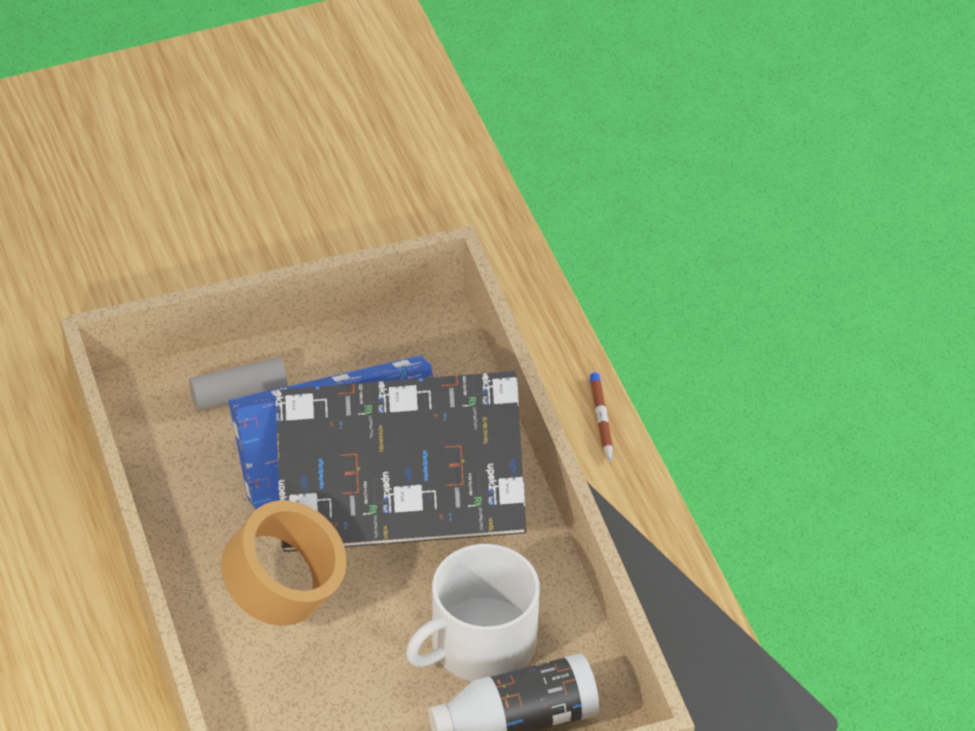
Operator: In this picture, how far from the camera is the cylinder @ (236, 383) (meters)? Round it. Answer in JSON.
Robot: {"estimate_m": 2.9}
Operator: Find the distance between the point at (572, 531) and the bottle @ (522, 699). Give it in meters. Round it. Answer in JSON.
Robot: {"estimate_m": 0.2}
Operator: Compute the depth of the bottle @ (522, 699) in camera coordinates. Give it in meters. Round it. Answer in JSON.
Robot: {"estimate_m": 2.7}
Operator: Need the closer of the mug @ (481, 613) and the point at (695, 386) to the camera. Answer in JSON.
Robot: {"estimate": "mug @ (481, 613)"}
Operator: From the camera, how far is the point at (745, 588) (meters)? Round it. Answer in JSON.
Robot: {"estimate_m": 4.0}
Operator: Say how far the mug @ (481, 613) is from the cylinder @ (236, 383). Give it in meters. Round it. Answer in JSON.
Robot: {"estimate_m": 0.3}
